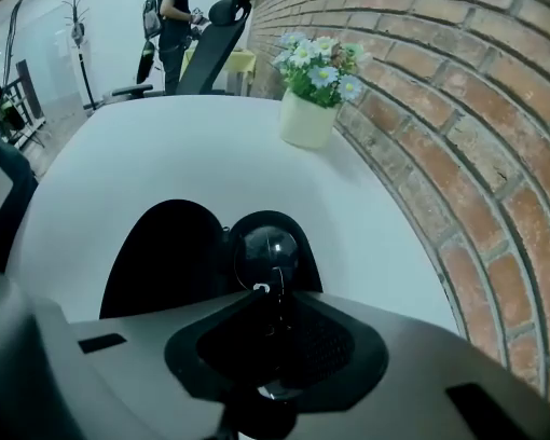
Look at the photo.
Where along the depth axis is point [230, 178], counting from the camera?
(A) 32.7 cm
(B) 7.2 cm
(C) 11.9 cm
(D) 19.7 cm
-> (D) 19.7 cm
Need depth of point [416, 239] from the camera.
(A) 52.1 cm
(B) 21.6 cm
(C) 33.6 cm
-> (B) 21.6 cm
How far from the camera would you say point [314, 216] is?
(A) 59.9 cm
(B) 34.2 cm
(C) 11.1 cm
(D) 19.5 cm
-> (D) 19.5 cm
is point [298, 115] further away than 38 cm from cam
(A) No
(B) Yes
-> (A) No
